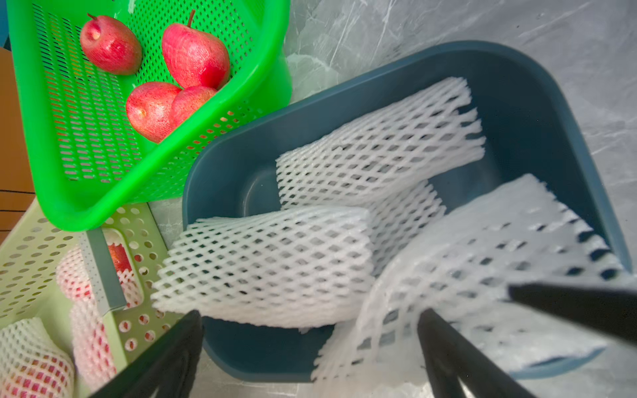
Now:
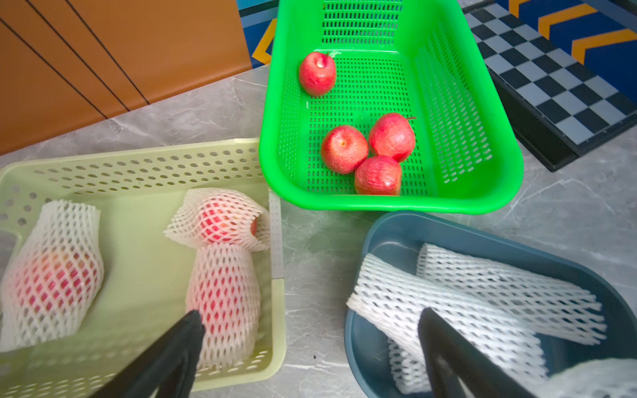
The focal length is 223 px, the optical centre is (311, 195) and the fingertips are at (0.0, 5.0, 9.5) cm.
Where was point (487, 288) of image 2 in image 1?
[335, 171]
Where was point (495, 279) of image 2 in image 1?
[340, 151]
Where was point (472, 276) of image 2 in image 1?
[319, 166]
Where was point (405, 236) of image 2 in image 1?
[264, 160]
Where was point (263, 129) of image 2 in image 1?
[34, 170]
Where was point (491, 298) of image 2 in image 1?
[343, 181]
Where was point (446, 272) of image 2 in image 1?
[296, 181]
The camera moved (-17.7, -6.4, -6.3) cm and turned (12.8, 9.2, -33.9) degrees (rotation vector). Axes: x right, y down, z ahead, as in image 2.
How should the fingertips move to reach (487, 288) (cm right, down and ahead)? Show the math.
In image 1: (335, 171)
Lens distortion: small
Without the rotation = (335, 171) rotated by (-12.8, -9.2, 33.9) degrees = (296, 225)
Parallax in x = 296 - 487 = -191 px
Pixels from centre = 296 - 311 = -15 px
Depth = (focal length * move right - pixels from centre * move ahead) / parallax = (223 * (-17.7) - (-15) * (-6.3)) / (-191) = (-3947.1 - 94.5) / (-191) = -4041.6 / (-191) = 21.2 cm
Right of the camera ≈ 16.8 cm
Down from the camera ≈ 8.3 cm
Offset = (right, down, depth) - fingertips = (16.8, 8.3, 21.2) - (0.0, 5.0, 9.5) = (16.8, 3.3, 11.7) cm
Between the fingers? no
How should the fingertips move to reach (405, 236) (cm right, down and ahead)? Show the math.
In image 1: (264, 160)
Lens distortion: small
Without the rotation = (264, 160) rotated by (-12.8, -9.2, 33.9) degrees = (243, 176)
Parallax in x = 243 - 405 = -162 px
Pixels from centre = 243 - 311 = -68 px
Depth = (focal length * move right - pixels from centre * move ahead) / parallax = (223 * (-17.7) - (-68) * (-6.3)) / (-162) = (-3947.1 - 428.4) / (-162) = -4375.5 / (-162) = 27.0 cm
Right of the camera ≈ 11.5 cm
Down from the camera ≈ 4.7 cm
Offset = (right, down, depth) - fingertips = (11.5, 4.7, 27.0) - (0.0, 5.0, 9.5) = (11.5, -0.3, 17.5) cm
Between the fingers? no
